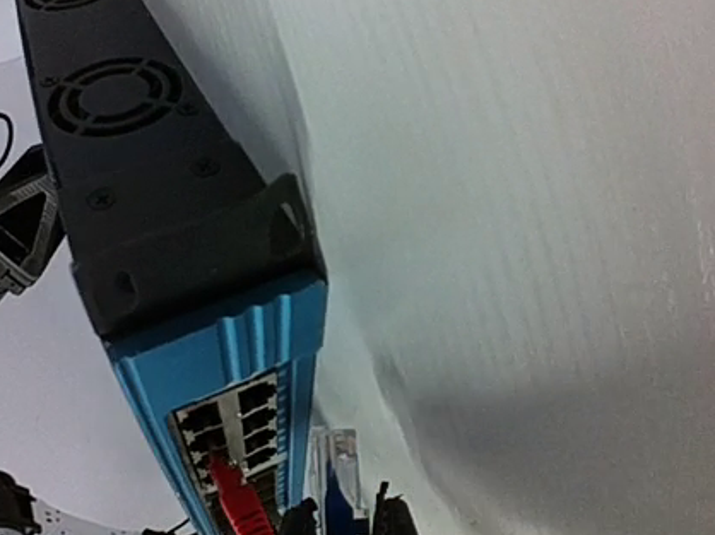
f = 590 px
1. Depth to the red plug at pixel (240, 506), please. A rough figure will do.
141mm
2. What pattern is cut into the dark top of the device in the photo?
It has round fan-grille cutouts made of ring-shaped slots.
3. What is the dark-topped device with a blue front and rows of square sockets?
It looks like a network switch with Ethernet ports.
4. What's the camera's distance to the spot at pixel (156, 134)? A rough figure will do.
132mm
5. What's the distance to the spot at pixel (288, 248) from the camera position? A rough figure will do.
107mm
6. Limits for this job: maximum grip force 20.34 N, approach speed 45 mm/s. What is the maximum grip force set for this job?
20.34 N
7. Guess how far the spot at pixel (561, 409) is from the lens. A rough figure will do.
63mm
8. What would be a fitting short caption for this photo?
Network switch seen from a robot's wrist
